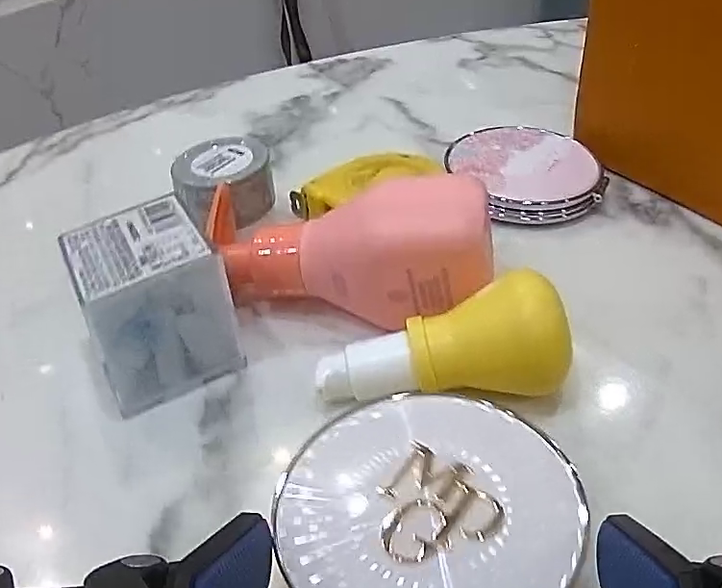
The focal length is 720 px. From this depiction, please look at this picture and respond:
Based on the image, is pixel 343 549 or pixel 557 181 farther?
pixel 557 181

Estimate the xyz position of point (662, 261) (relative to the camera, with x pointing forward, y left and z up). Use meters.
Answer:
(0.271, -0.121, 0.015)

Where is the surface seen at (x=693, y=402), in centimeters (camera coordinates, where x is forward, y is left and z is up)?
(21.2, -10.7, -3.4)

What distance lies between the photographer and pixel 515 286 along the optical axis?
20.4 cm

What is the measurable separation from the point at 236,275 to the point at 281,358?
34mm

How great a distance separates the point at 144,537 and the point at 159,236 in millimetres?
91

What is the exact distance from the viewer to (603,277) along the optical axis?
265mm

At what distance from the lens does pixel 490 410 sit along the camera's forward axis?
0.168 meters

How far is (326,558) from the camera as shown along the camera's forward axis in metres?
0.131

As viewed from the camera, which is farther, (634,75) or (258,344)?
(634,75)

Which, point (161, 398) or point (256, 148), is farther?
point (256, 148)

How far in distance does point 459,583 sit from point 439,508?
0.057 ft

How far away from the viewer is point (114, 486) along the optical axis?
0.201 metres

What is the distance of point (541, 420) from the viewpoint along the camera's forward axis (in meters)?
0.212

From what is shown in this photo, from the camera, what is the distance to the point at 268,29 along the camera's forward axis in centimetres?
128.0

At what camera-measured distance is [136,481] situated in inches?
7.97

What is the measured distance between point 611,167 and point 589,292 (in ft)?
0.310

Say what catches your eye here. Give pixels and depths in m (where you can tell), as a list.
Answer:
- pink bottle (393, 256): 0.222 m
- round white compact (432, 516): 0.135 m
- low marble counter (95, 25): 1.144 m
- yellow bulb-shaped bottle (499, 338): 0.200 m
- silver tin (225, 174): 0.272 m
- pink round mirror (523, 174)
